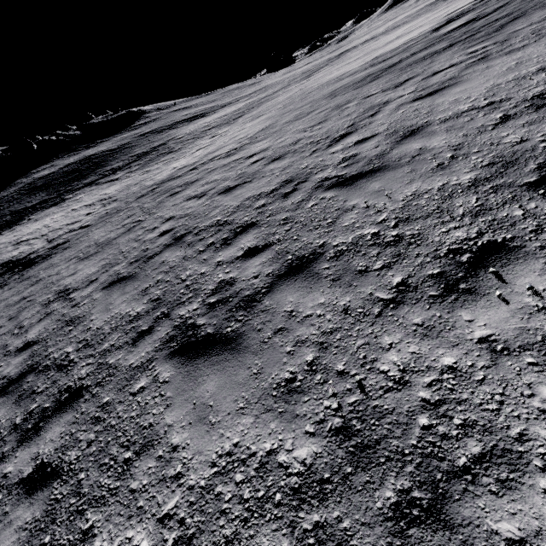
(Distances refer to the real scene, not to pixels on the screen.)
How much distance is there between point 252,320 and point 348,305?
4.19 feet

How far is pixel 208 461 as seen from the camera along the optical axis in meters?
2.52

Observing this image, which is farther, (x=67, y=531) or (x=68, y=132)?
(x=68, y=132)

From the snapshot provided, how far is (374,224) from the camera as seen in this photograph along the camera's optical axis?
398 centimetres

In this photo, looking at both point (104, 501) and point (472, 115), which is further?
point (472, 115)

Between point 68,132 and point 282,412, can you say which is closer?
point 282,412

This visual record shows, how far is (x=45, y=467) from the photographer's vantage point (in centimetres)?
337

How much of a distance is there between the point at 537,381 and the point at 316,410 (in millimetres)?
1631

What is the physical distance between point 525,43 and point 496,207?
7.18 m

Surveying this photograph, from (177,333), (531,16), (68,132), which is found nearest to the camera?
(177,333)

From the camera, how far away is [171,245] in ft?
22.7

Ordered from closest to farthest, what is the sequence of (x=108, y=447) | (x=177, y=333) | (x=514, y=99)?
(x=108, y=447)
(x=177, y=333)
(x=514, y=99)

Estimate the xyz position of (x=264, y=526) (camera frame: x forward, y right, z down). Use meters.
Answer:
(2.00, -0.06, 1.86)

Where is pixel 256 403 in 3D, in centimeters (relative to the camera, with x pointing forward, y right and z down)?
(274, -17, 131)

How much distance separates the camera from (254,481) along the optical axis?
2.24 meters

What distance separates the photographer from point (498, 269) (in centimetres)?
265

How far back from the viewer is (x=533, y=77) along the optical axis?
17.2ft

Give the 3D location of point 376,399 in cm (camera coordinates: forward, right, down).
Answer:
(229, 87, 106)

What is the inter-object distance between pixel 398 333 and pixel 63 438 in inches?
172

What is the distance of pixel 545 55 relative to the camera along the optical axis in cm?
575

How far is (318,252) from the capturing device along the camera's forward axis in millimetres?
4066

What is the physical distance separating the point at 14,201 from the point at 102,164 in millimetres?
11174

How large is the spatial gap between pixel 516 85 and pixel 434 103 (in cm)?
148
